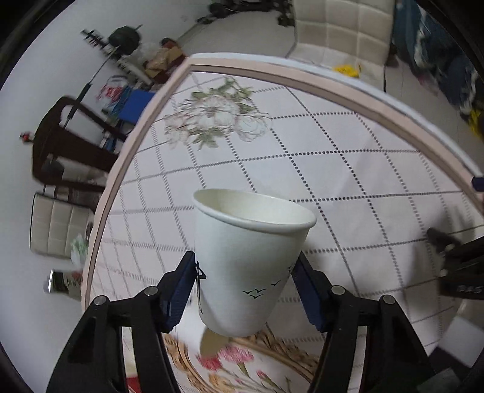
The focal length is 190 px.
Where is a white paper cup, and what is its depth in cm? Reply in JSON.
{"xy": [245, 263], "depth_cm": 8.1}
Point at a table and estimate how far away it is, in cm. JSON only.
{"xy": [333, 169], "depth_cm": 19.4}
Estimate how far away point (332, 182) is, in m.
0.193
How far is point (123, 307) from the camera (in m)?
0.062
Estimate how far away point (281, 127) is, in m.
0.221
